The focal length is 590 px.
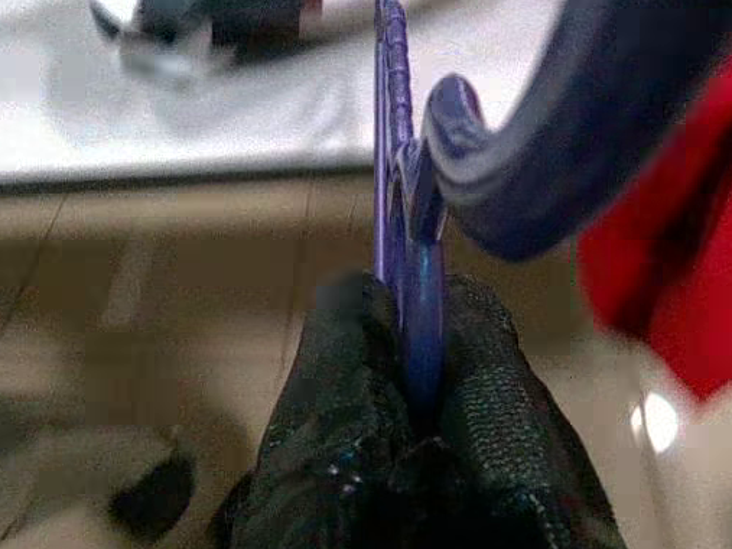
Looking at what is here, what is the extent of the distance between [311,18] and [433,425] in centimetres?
21.7

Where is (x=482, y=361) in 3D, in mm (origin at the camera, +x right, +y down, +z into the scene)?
(13, 10, 66)

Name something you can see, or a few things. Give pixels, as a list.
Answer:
- purple-blue plastic hanger [389,91]

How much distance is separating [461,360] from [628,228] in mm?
179

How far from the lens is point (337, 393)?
0.061 metres

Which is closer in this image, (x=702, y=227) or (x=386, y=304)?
(x=386, y=304)

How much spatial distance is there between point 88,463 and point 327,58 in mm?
391

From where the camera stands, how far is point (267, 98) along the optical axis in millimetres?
250

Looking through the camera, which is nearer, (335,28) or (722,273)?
(722,273)

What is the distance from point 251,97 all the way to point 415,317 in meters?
0.208

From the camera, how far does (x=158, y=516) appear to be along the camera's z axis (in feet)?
1.979

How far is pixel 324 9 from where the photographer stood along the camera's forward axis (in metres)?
0.241

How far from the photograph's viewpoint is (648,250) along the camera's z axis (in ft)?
0.728

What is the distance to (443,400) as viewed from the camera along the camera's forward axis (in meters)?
0.065

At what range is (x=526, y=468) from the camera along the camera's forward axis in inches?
2.19

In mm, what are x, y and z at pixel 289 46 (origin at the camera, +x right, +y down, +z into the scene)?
(-35, -104, 268)

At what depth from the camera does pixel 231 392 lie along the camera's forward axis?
915mm

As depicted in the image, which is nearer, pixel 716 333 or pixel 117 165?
pixel 716 333
